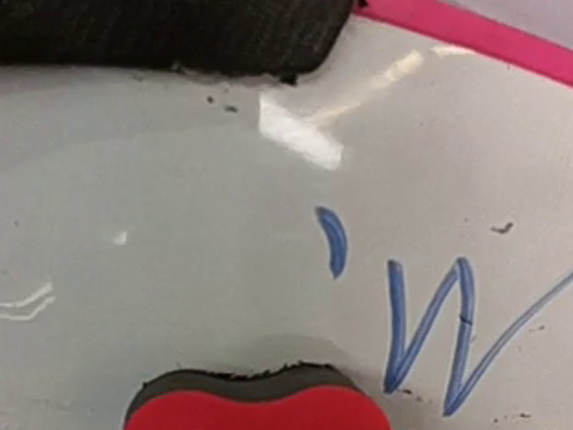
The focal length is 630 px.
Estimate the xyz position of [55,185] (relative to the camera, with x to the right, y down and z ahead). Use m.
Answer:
(-0.033, -0.004, 0.086)

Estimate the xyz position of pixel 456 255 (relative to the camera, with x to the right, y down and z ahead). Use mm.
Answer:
(28, 6, 99)

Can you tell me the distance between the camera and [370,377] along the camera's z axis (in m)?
0.102

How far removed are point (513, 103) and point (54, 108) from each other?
70 millimetres

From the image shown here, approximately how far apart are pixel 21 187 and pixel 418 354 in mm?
70

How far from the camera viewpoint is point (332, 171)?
92 millimetres

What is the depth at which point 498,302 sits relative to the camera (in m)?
0.103

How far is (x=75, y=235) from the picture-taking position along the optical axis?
0.289 ft

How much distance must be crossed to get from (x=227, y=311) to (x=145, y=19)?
0.045 m

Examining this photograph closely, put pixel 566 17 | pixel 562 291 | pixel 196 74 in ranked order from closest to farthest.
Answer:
pixel 196 74, pixel 562 291, pixel 566 17

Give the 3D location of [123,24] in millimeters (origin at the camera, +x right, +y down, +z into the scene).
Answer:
(-20, -24, 74)

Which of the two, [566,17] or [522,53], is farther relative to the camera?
[566,17]

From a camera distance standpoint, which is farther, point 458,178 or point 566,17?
point 566,17

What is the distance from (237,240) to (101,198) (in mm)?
21

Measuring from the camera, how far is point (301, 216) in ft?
0.306

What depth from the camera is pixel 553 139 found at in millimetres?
96

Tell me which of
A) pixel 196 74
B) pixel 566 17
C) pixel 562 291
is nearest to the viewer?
pixel 196 74

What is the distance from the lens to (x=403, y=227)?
96mm

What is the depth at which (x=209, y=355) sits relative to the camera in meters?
0.095

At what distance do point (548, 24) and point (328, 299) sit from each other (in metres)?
0.479

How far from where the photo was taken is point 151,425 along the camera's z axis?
0.078 metres

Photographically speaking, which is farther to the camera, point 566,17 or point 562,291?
point 566,17

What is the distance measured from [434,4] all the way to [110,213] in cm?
5.7
